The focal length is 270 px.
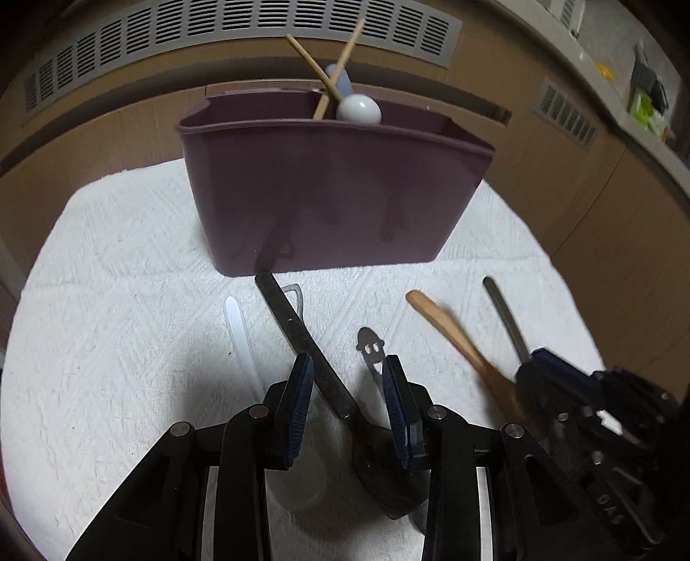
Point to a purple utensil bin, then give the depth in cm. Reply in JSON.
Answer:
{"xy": [332, 194], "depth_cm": 13.7}

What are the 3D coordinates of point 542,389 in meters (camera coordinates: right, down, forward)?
(0.106, 0.053, 0.107)

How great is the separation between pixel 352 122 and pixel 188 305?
14.5cm

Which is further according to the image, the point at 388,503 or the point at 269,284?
the point at 269,284

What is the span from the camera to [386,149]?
0.393 feet

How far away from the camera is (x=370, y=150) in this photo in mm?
119

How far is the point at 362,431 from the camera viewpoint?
0.123 meters

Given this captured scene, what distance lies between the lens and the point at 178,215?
7.73 inches

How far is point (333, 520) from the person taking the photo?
96 mm

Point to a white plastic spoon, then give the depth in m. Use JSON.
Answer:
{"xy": [239, 332], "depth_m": 0.149}

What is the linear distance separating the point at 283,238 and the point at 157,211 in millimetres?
153

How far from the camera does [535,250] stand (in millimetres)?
256

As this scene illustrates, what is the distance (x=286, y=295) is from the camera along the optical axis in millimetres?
170

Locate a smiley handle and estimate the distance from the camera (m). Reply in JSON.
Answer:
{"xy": [371, 349], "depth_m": 0.158}

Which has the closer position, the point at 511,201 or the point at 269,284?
the point at 269,284

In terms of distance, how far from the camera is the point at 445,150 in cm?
12.6

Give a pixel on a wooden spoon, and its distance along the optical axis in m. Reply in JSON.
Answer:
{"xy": [453, 336], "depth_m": 0.168}

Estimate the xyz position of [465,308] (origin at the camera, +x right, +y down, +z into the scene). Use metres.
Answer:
(0.092, 0.013, 0.191)

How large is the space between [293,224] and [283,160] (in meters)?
0.042

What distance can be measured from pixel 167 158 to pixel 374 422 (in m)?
0.358

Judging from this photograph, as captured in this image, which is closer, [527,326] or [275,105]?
[275,105]
